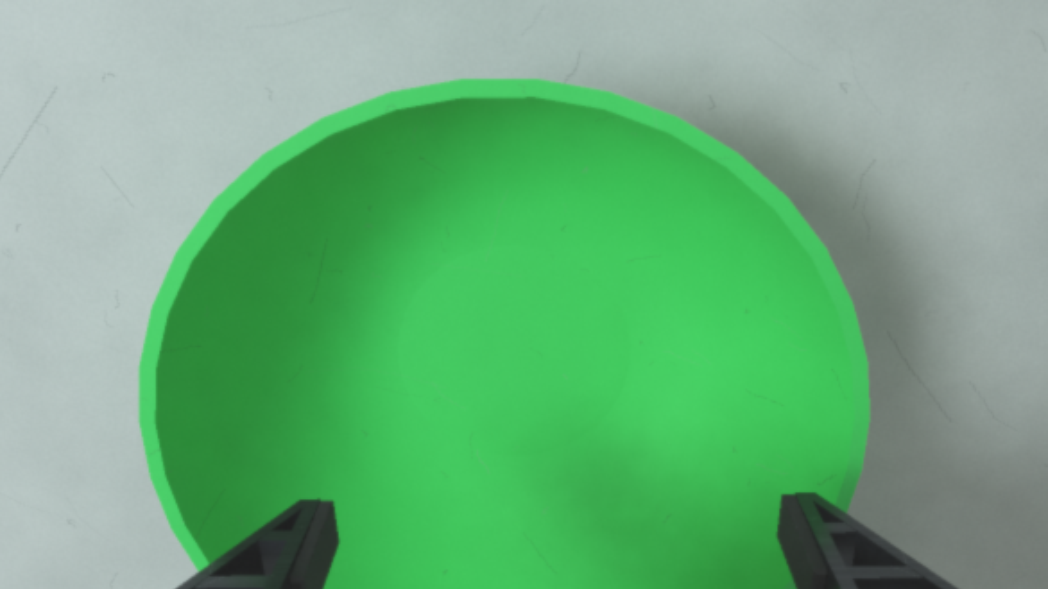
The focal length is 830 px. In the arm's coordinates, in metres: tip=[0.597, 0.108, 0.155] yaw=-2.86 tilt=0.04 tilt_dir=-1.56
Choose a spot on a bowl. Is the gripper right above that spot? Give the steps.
Bowl: pixel (507, 373)
Spot straight below the gripper: (553, 362)
Offset right in the picture ≈ -0.011 m
Offset up in the picture ≈ -0.002 m
Picture right, in the arm's axes = (cos(yaw), sin(yaw)) = (cos(-2.86), sin(-2.86)) = (-0.961, -0.278)
Picture up, in the arm's axes = (-sin(yaw), cos(yaw)) = (0.278, -0.961)
Move = offset right × picture right + offset up × picture up = -0.011 × (-0.961, -0.278) + (-0.002) × (0.278, -0.961) = (0.010, 0.005) m
Target = tip + move = (0.597, 0.108) + (0.010, 0.005) = (0.607, 0.113) m
Length of the move = √(0.010² + 0.005²) = 0.011 m
Lined up (within 0.02 m)? 0.011 < 0.02, so yes
